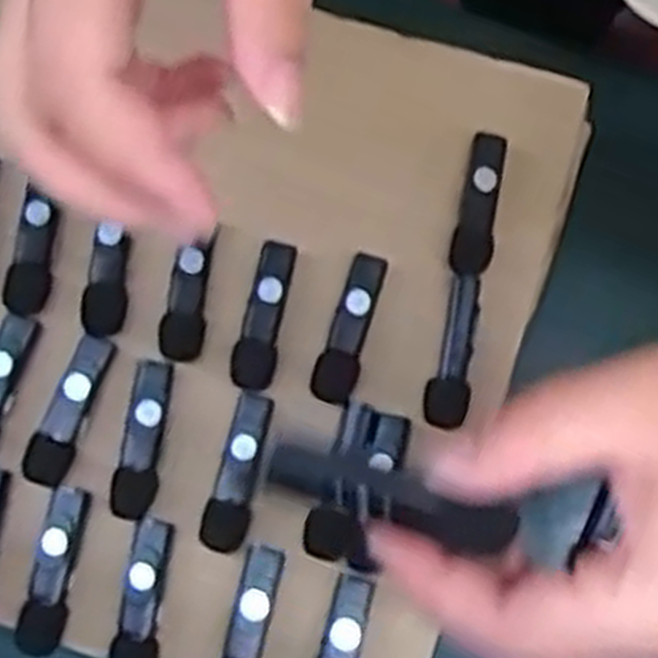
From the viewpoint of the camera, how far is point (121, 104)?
9.56 inches

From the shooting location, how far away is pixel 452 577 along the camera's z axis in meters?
0.268

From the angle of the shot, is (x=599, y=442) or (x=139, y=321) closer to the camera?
(x=599, y=442)

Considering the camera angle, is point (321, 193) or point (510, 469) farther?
point (321, 193)

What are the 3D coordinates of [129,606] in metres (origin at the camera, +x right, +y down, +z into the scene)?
(-0.079, 0.111, 0.470)

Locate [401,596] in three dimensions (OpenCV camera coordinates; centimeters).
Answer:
(3.1, 11.0, 46.8)

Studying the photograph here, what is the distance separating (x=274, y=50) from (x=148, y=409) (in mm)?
250

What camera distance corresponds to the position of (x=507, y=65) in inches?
19.29

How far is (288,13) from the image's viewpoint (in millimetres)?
258

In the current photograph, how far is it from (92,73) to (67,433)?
27.3 cm

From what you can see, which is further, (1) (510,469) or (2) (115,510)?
(2) (115,510)

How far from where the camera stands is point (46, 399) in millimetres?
494

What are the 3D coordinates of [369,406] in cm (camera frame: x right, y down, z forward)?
(1.8, 3.2, 47.4)

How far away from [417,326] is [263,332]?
0.066m

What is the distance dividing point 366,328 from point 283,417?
2.01 inches

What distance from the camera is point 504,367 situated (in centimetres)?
47.7

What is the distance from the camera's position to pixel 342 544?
46.7cm

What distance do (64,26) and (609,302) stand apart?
1.304 ft

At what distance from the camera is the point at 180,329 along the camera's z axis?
488 millimetres

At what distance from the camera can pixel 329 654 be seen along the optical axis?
455mm
